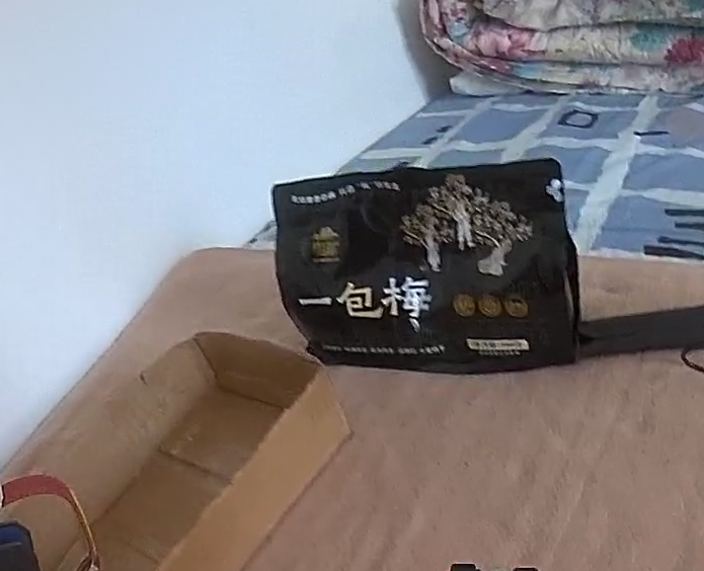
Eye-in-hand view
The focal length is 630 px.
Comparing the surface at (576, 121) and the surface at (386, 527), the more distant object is the surface at (576, 121).
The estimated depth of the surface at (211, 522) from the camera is 33.7 cm.
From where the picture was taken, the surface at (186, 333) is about 65.5 cm away.
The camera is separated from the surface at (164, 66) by 73.9 cm.
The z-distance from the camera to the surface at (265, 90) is 88.4 cm.
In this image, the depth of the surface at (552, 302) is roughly 41.7 cm.
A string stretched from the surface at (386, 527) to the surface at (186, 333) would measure 36.7 cm.
